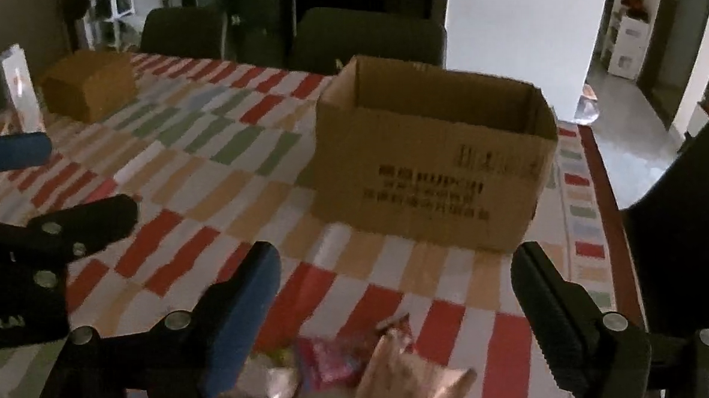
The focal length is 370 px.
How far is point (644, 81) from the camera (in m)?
2.924
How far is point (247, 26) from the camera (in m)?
1.785
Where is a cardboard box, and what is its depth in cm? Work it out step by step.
Location: (422, 151)
Edges: (316, 135), (548, 174)
Apparent span = √((548 − 316)² + (174 − 135)²) = 235 px
Actual span ≈ 22.6 cm
Depth = focal length × actual span / apparent span = 370 × 22.6 / 235 = 35.6 cm
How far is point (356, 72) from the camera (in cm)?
46.7
